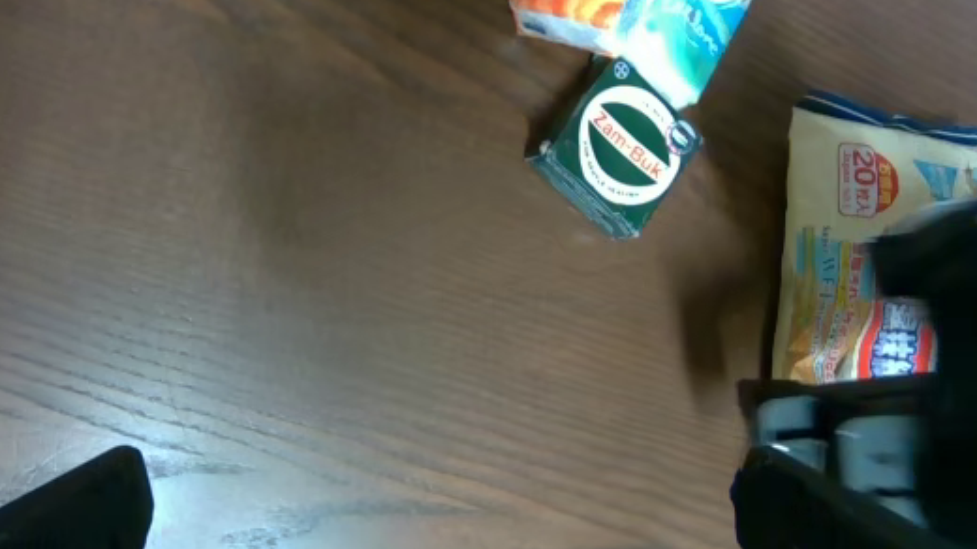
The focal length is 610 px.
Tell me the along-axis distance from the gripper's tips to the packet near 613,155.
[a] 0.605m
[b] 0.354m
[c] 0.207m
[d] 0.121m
c

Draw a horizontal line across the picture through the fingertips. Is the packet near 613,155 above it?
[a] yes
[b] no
a

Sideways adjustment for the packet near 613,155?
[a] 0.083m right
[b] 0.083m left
a

